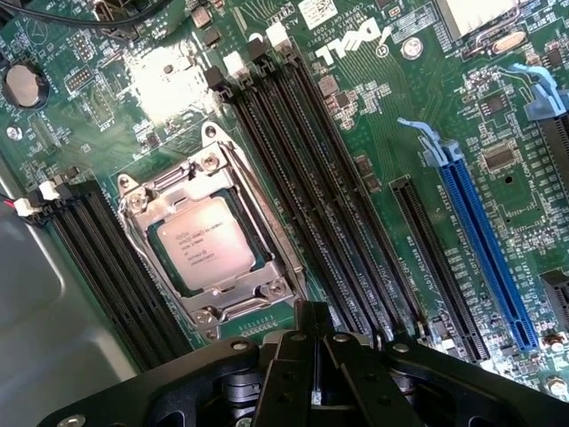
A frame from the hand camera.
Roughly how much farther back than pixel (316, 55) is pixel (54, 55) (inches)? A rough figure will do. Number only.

1

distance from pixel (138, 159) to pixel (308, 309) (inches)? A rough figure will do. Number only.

5

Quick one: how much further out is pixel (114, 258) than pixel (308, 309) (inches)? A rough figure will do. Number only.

2

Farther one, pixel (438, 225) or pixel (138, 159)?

pixel (138, 159)

